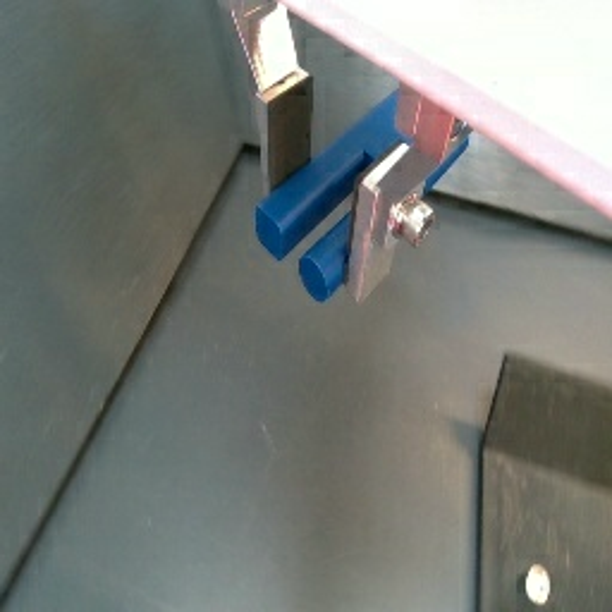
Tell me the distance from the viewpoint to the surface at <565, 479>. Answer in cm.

approx. 19.1 cm

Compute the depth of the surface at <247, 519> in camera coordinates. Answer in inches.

approx. 7.5 in

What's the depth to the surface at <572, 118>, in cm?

approx. 5.8 cm

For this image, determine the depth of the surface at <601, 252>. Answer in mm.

approx. 272 mm

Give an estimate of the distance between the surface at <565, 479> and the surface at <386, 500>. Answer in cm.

approx. 9.2 cm

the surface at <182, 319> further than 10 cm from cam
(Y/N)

Y

